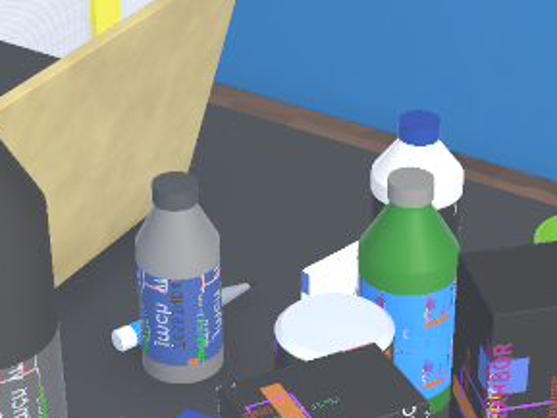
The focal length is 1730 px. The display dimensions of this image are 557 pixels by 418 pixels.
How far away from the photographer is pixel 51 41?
211.3 cm

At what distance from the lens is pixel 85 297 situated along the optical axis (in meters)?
1.29

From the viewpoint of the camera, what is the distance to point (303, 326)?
1.06m

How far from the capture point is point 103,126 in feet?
4.00

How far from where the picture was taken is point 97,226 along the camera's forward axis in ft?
4.29

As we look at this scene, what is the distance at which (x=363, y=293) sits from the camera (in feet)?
3.70

